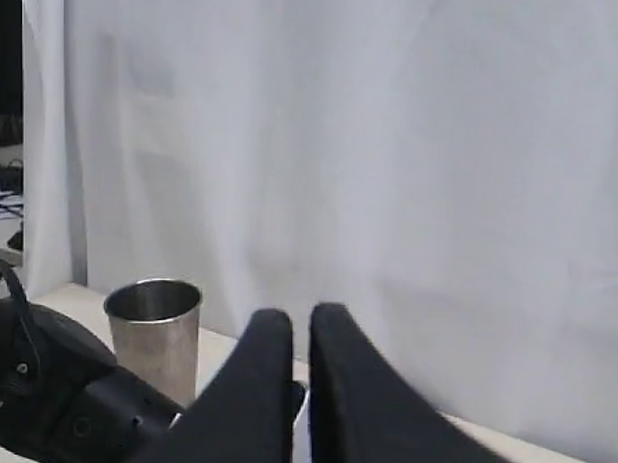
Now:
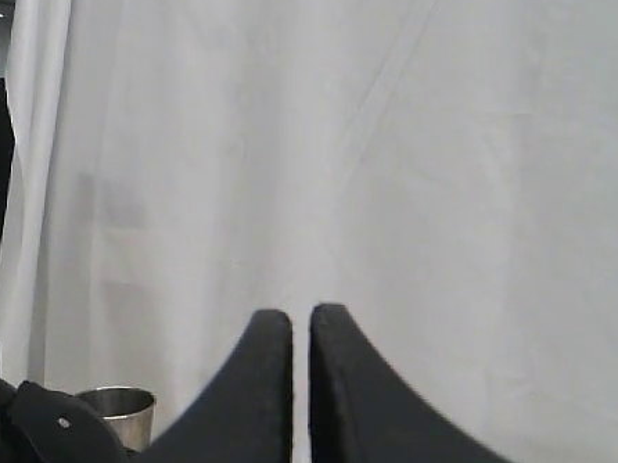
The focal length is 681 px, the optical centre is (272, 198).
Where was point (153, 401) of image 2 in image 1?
[198, 298]
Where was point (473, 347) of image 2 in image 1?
[556, 244]
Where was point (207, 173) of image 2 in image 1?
[241, 35]
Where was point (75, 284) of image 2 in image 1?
[107, 155]
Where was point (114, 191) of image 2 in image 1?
[138, 54]
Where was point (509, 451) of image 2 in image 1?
[591, 355]
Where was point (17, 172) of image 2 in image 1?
[29, 33]
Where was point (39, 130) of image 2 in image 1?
out of view
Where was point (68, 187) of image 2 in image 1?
[87, 48]
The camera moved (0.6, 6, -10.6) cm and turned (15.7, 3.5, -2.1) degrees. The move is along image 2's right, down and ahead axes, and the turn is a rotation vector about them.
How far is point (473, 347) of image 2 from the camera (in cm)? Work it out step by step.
Same point in image 1: (556, 244)
Lens distortion: small
Corrected for the turn = (556, 244) rotated by (-15.7, -3.5, 2.1) degrees = (518, 447)
Disparity in y = 447 - 347 = 100 px
Pixels from centre = 447 - 198 = 249 px
Depth = (focal length × move down - pixels from centre × move ahead) / disparity = (681 × 6 - 249 × (-10.6)) / 100 = (4086 - (-2639.4)) / 100 = 6725.4 / 100 = 67.3 cm
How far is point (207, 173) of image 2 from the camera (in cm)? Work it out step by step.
Same point in image 1: (241, 35)
Lens distortion: small
Corrected for the turn = (241, 35) rotated by (-15.7, -3.5, 2.1) degrees = (203, 223)
Disparity in y = 223 - 173 = 50 px
Pixels from centre = 223 - 198 = 25 px
Depth = (focal length × move down - pixels from centre × move ahead) / disparity = (681 × 6 - 25 × (-10.6)) / 50 = (4086 - (-265)) / 50 = 4351 / 50 = 87.0 cm
